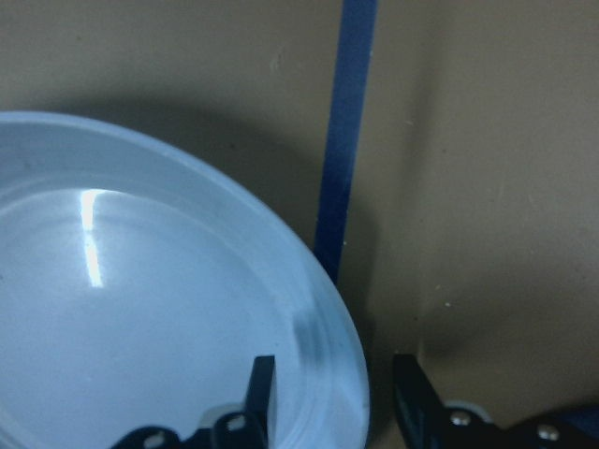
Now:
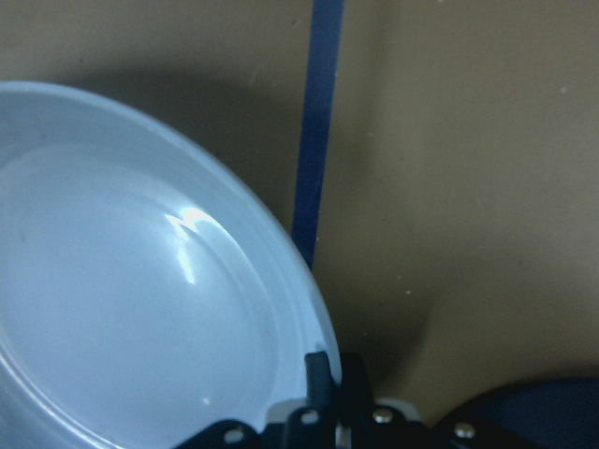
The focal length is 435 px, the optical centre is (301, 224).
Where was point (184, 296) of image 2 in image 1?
[193, 309]
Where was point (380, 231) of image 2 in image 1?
[417, 234]
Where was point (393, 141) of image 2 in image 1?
[434, 130]
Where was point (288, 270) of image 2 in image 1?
[313, 279]
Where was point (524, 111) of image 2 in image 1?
[587, 94]
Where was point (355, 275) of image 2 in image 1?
[387, 284]
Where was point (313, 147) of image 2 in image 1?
[341, 137]
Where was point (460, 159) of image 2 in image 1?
[511, 150]
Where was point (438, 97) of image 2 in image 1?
[488, 78]
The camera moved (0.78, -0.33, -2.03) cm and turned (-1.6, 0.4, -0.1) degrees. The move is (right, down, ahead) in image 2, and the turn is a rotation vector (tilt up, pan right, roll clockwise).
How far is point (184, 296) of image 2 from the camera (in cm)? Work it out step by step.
In image 1: (193, 309)
Lens distortion: small
With the camera's turn undone = (193, 309) rotated by (1.6, -0.4, 0.1) degrees = (190, 296)
Parallax in x = 190 - 184 = 6 px, too small to triangulate
Depth by eye ≈ 19.0 cm
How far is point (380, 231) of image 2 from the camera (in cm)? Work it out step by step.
In image 1: (417, 234)
Lens distortion: small
With the camera's turn undone = (417, 234) rotated by (1.6, -0.4, 0.1) degrees = (414, 222)
Parallax in x = 414 - 380 = 34 px
Pixels from centre = 414 - 301 = 113 px
Depth = (focal length · move right - pixels from centre · move ahead) / parallax = (435 · 0.78 - 113 · (-2.03)) / 34 = (339.3 - (-229.39)) / 34 = 568.69 / 34 = 16.7 cm
